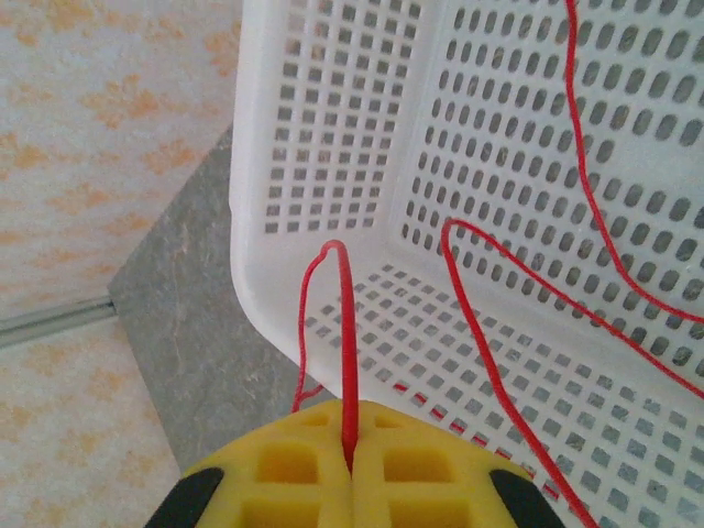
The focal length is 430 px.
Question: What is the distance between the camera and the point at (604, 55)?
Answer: About 19.6 cm

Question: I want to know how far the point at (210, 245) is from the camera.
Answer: About 45.1 cm

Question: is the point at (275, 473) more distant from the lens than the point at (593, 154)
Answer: Nope

